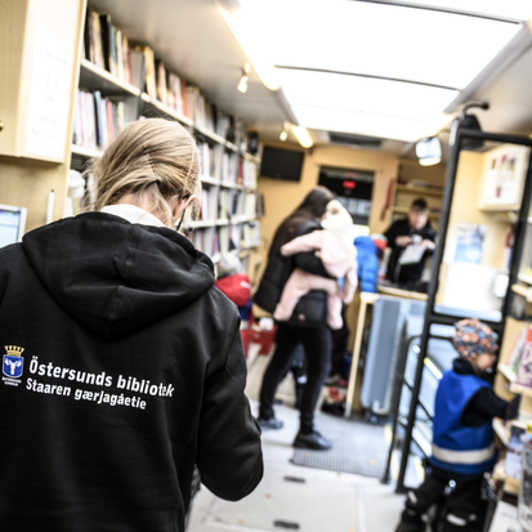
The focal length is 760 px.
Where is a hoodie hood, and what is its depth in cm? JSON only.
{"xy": [117, 271], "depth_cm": 136.4}
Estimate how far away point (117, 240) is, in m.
1.364
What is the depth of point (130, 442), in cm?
137.0
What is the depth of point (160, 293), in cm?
136.4
